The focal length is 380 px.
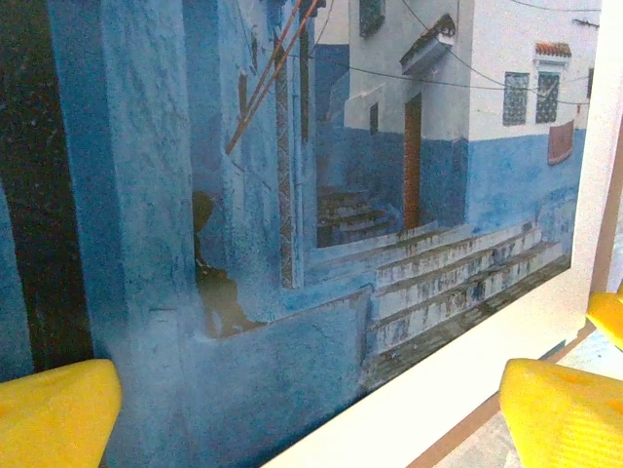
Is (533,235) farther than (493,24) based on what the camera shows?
Yes

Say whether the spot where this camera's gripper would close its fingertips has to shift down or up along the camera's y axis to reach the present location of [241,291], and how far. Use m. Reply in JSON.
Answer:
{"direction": "up", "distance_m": 0.020}

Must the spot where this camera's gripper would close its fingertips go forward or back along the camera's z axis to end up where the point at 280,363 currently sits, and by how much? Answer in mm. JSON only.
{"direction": "forward", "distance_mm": 26}

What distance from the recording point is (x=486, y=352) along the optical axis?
0.184 metres

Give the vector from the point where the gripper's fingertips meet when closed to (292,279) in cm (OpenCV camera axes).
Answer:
(-0.5, -2.2, 2.2)

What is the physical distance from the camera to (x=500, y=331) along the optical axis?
0.614ft

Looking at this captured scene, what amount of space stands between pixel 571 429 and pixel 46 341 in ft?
0.353

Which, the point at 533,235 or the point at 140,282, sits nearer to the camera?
the point at 140,282

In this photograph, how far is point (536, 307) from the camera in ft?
0.664

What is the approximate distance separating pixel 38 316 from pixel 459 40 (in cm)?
14.8

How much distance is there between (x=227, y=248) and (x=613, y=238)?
25.4 centimetres

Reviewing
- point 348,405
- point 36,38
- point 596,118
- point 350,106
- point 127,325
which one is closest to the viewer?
point 36,38

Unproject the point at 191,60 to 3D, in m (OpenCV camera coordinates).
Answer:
(-0.026, -0.040, 0.086)

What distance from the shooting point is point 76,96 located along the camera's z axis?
0.076 meters

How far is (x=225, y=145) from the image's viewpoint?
0.095m

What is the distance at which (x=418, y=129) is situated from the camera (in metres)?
0.129

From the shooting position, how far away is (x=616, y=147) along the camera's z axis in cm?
21.3

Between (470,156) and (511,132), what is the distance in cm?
2.8

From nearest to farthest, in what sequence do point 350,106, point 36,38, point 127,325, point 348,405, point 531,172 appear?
point 36,38 < point 127,325 < point 350,106 < point 348,405 < point 531,172

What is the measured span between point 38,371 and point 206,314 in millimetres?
39

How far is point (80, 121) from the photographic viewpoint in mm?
77

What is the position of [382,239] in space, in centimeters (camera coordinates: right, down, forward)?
(2.6, 0.1, 13.1)

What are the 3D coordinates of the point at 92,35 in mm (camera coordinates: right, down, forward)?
(-42, -40, 75)

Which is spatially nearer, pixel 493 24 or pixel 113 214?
pixel 113 214

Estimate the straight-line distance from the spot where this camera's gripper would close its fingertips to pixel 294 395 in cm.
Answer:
3.6

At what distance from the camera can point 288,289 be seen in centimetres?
11.4

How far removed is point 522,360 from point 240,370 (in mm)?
73
